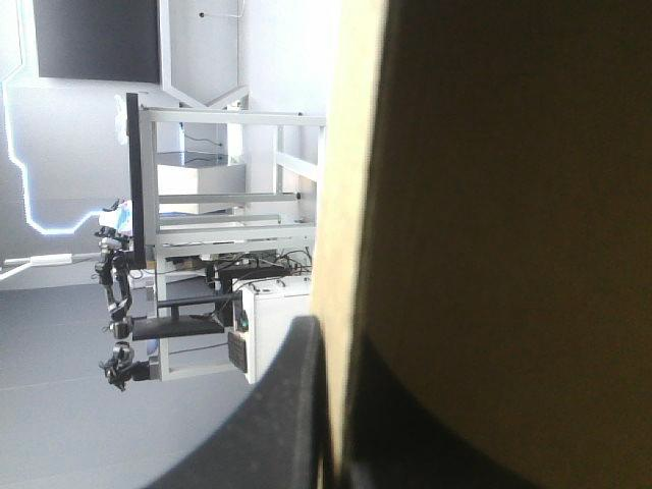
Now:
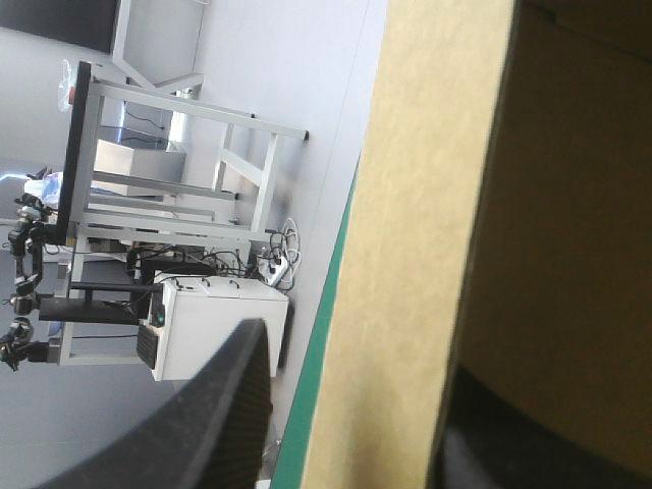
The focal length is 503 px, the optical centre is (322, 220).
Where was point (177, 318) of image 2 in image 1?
[260, 321]
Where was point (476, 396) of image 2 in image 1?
on the gripper
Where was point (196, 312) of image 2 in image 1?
[275, 313]
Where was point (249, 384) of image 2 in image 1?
on the gripper
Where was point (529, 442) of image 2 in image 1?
on the gripper
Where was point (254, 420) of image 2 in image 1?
on the gripper
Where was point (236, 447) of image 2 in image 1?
on the gripper
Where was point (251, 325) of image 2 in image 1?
on the gripper
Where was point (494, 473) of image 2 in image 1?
on the gripper
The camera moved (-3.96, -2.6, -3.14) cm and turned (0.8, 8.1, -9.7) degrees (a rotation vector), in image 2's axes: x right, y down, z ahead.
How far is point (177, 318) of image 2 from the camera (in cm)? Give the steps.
Same point in image 1: (260, 321)
Lens distortion: small
Without the rotation = (260, 321) rotated by (-0.8, -8.1, 9.7) degrees = (169, 313)
Disparity in x = 169 - 177 = -8 px, too small to triangulate
Estimated depth: about 239.6 cm
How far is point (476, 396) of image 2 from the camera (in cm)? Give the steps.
Same point in image 1: it moves with the camera, so can't triangulate
Estimated depth: about 8.1 cm
